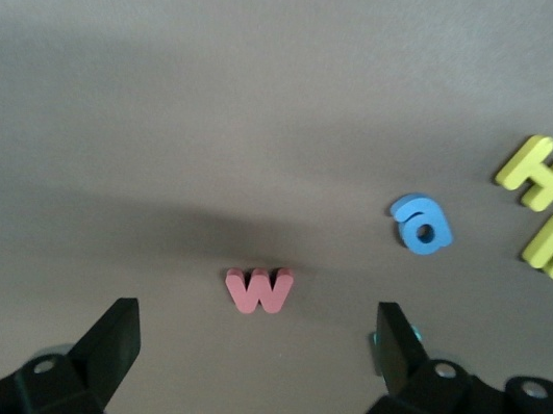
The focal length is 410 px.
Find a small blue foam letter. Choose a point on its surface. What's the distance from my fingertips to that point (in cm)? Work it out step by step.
Where the fingertips would meet: pixel (259, 321), depth ≈ 16.4 cm
Small blue foam letter: pixel (425, 232), depth ≈ 22.0 cm
Forward = object depth - fingertip depth = 22.0 - 16.4 = 5.6 cm
Right of the fingertips ≈ 8.7 cm
Down from the fingertips ≈ -2.7 cm
Straight-line distance = √(forward² + right² + down²) = √(5.6² + 8.7² + (-2.7)²) = 10.7 cm
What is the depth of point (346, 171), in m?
0.209
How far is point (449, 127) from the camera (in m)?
0.204
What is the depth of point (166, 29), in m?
0.187
